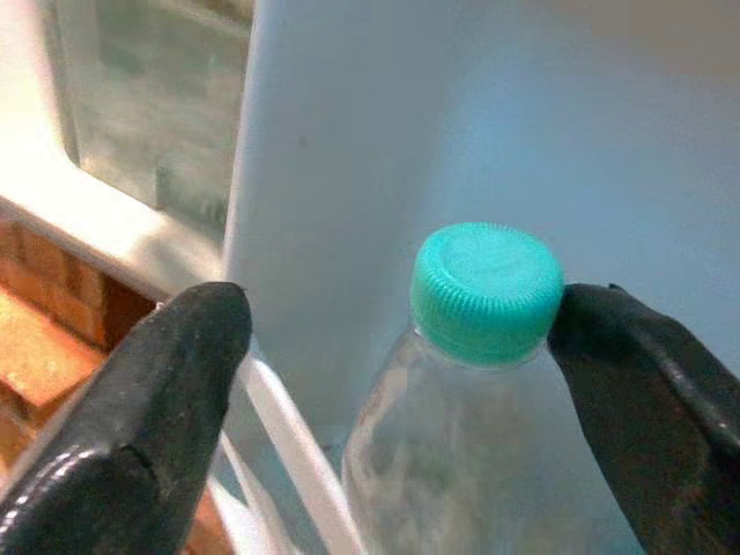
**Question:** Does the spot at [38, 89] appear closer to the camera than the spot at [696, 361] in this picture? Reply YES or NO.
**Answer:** NO

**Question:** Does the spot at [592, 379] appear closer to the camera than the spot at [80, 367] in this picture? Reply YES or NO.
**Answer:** YES

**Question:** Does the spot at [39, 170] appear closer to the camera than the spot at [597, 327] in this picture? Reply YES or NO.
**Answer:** NO

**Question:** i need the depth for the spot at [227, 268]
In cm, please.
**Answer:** 18.7

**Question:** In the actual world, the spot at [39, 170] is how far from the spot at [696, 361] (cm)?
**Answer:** 62.7

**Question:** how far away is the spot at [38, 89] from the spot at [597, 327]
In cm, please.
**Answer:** 60.5

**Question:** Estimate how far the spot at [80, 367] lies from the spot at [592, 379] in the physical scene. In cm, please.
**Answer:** 61.0

